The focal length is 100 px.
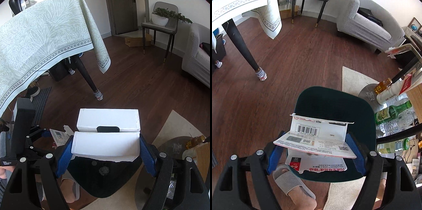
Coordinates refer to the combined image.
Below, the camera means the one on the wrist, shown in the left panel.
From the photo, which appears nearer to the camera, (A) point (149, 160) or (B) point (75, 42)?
(A) point (149, 160)

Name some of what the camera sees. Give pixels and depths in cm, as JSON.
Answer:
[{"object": "white cardboard box", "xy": [107, 145], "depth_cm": 9.6}]

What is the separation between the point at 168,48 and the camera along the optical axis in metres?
0.808

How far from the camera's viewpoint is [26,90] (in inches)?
43.48

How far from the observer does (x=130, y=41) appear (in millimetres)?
1331

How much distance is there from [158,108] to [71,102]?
682mm

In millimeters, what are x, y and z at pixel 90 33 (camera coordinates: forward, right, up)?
(330, -61, 297)

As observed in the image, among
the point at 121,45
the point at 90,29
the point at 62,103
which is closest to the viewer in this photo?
the point at 90,29

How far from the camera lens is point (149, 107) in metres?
0.662

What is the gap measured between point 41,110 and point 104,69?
2.404 feet

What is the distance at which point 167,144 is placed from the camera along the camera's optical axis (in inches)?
14.83

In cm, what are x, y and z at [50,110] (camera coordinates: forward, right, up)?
(79.3, -49.4, -4.2)

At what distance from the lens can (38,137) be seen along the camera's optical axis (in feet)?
0.612

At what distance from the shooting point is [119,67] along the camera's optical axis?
99.3 centimetres

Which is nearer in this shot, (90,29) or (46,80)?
(90,29)

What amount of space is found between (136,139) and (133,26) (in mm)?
2772

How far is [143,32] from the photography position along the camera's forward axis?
90.9 cm

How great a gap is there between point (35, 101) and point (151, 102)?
3.727 feet
